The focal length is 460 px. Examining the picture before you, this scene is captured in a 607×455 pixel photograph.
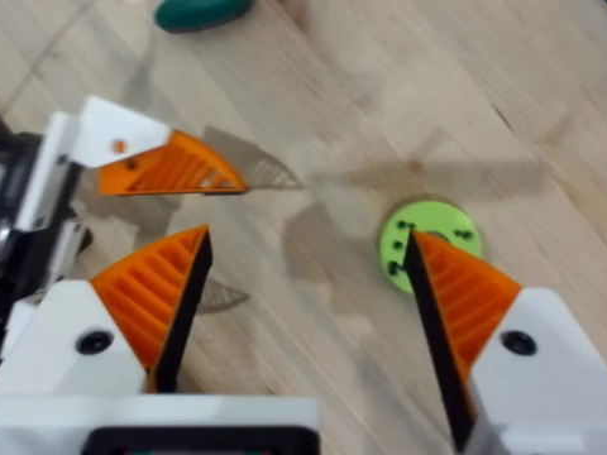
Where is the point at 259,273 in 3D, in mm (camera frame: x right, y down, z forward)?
(-43, 46, 459)

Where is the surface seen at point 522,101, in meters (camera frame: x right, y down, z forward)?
(0.193, -0.111, 0.406)

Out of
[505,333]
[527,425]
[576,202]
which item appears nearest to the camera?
[527,425]

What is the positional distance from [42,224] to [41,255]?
2.5cm

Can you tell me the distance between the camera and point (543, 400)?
0.101m

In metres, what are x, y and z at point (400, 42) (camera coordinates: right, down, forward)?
(0.087, -0.166, 0.413)

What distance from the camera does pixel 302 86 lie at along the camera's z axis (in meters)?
0.429

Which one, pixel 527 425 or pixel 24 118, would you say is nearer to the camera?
pixel 527 425

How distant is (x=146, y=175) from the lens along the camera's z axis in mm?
279

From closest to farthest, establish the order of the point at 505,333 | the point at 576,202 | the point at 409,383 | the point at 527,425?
1. the point at 527,425
2. the point at 505,333
3. the point at 576,202
4. the point at 409,383

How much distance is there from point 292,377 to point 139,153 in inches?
11.43

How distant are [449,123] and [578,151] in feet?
0.371

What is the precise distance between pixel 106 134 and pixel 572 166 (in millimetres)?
377

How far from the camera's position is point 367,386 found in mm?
460

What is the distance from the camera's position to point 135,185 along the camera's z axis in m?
0.281

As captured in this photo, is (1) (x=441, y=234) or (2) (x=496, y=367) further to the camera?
(1) (x=441, y=234)

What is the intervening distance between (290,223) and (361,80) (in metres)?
0.148

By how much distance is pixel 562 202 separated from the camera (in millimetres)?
413

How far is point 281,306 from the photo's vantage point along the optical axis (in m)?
0.461

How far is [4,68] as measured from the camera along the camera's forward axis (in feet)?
1.526

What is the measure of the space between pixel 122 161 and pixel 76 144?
1.08 inches

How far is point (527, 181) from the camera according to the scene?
0.414 metres

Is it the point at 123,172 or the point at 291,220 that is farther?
the point at 291,220
